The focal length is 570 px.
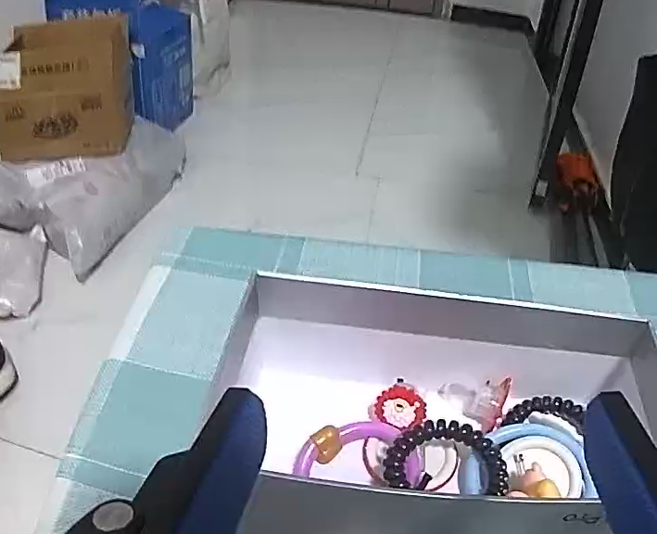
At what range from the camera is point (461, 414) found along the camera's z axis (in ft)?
0.853

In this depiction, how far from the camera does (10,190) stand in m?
0.921

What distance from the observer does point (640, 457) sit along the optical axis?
0.266 feet

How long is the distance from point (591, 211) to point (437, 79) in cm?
83.3

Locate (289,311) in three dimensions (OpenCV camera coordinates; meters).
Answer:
(-0.017, 0.019, 0.252)

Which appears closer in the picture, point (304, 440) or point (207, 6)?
point (304, 440)

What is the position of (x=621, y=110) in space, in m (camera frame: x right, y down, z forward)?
(0.602, -0.330, 1.047)

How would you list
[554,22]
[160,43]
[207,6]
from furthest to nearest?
[554,22]
[207,6]
[160,43]

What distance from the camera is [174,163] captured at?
1135mm

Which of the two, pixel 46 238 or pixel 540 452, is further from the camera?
pixel 46 238

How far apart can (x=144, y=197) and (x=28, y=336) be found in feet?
1.145

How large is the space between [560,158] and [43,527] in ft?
3.884

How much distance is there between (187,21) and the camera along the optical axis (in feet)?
4.066

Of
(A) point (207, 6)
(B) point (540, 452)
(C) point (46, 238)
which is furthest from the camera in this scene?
(A) point (207, 6)

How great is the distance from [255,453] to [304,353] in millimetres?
158

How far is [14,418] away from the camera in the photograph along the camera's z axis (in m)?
0.714

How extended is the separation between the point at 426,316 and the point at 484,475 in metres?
0.072

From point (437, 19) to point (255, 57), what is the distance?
3.080ft

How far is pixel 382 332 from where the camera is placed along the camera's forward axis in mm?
251

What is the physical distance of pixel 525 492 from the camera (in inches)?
8.21

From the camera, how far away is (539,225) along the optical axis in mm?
1113

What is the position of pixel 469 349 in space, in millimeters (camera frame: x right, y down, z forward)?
(63, 37, 251)

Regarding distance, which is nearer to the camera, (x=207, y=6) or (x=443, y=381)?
(x=443, y=381)
